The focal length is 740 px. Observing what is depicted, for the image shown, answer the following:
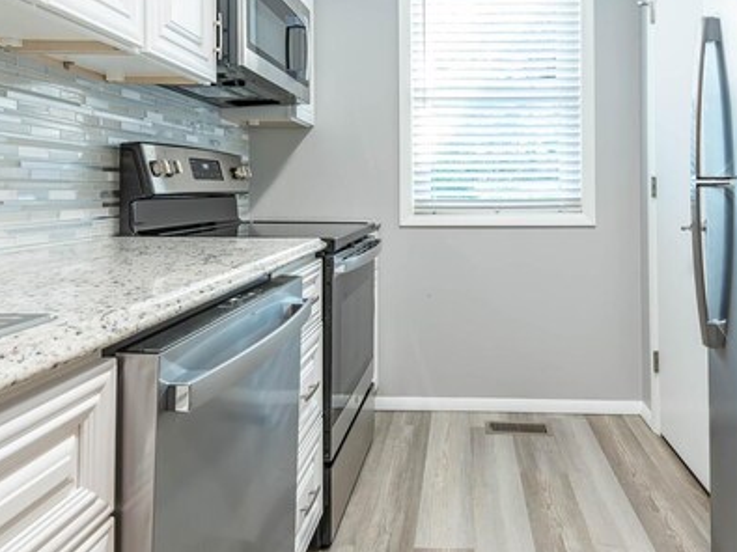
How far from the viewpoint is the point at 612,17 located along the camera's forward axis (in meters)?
3.39

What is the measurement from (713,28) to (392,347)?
216 cm

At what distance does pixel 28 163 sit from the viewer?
1.67 m

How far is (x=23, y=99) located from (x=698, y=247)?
161 cm

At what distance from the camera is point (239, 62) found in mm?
2085

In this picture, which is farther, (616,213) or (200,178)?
(616,213)

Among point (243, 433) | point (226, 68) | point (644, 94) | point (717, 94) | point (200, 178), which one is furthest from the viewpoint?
point (644, 94)

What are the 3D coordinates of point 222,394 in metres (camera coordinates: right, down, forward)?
(-0.21, 0.17, 1.08)

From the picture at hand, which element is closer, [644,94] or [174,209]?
[174,209]

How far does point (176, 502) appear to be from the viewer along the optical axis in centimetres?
93

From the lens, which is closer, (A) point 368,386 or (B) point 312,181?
(A) point 368,386

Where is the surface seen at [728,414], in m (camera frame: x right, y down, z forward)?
(0.83, 0.32, 1.74)

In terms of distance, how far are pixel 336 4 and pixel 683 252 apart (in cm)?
191

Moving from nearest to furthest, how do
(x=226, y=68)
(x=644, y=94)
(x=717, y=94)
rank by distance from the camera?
(x=717, y=94) < (x=226, y=68) < (x=644, y=94)

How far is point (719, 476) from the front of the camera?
1.82 meters

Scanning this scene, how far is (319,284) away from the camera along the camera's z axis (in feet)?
6.83

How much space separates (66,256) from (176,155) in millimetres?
893

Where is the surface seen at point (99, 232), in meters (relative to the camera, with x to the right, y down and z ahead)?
(-0.75, -0.12, 2.03)

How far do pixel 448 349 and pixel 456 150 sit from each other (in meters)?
0.96

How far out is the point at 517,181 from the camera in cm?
353

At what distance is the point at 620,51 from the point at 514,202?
0.84m

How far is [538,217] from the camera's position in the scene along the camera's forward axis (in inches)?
138

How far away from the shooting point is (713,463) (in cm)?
187
